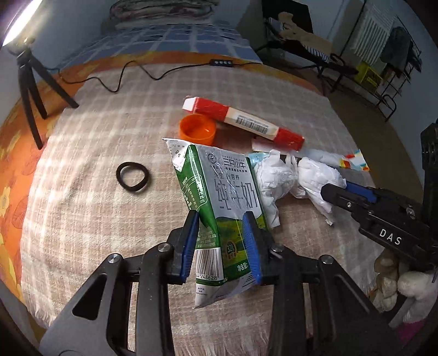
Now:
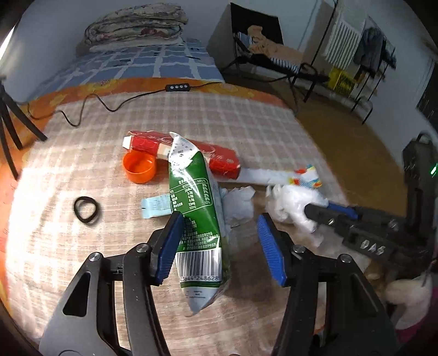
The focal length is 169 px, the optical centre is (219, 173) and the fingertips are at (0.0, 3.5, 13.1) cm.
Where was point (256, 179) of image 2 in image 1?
[311, 155]
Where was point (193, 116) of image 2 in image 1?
[242, 92]
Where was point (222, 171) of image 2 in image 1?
[289, 144]
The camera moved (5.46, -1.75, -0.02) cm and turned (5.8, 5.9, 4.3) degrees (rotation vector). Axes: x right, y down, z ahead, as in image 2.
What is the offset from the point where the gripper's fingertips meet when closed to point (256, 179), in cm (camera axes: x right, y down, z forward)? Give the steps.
Match in image 1: (311, 155)
Lens distortion: too large to triangulate
Estimated depth ≈ 24.6 cm
Right of the camera = (x - centre x) * depth / focal length = (256 - 219) * 24.6 / 169 = 5.4 cm
Down from the camera = (y - centre y) * depth / focal length = (179 - 173) * 24.6 / 169 = 0.9 cm
Offset = (right, down, depth) - fingertips = (5.4, 0.9, 24.6) - (0.0, 3.5, 13.1) = (5.4, -2.6, 11.5) cm
Between the fingers? no
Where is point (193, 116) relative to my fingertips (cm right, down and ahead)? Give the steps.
Match in image 1: (242, 92)
Lens distortion: too large to triangulate
Estimated depth ≈ 32.3 cm
Right of the camera ≈ -5.2 cm
Down from the camera ≈ -11.3 cm
Offset = (right, down, depth) - fingertips = (-5.2, -11.3, 32.3) - (0.0, 3.5, 13.1) = (-5.2, -14.8, 19.2) cm
Between the fingers? no
